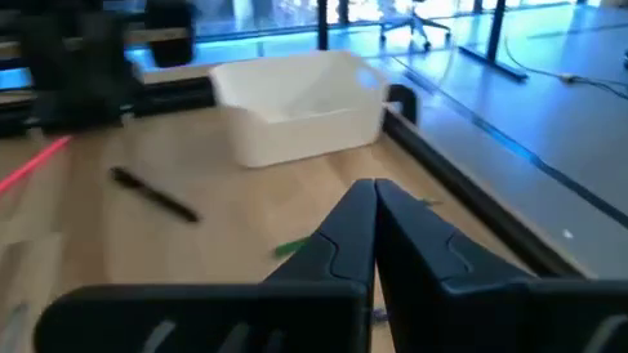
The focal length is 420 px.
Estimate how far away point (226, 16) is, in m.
3.33
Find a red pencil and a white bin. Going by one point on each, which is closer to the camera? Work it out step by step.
Red pencil: pixel (41, 156), depth ~ 47.9 cm
White bin: pixel (299, 102), depth ~ 62.0 cm
Compare the depths: 47.9 < 62.0
Closer: red pencil
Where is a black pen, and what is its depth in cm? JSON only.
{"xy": [121, 175], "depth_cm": 44.6}
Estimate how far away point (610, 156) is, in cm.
202.3
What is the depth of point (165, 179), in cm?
44.8
